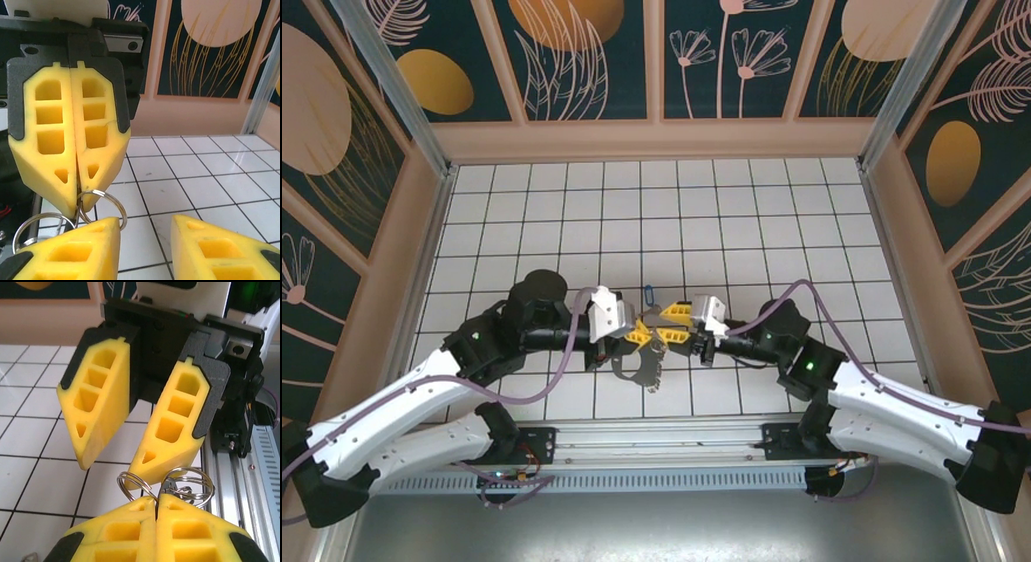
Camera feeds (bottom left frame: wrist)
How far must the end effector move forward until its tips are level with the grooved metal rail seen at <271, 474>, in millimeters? Around 243 mm.
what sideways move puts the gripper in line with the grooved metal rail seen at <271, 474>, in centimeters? 20.3 cm to the right.
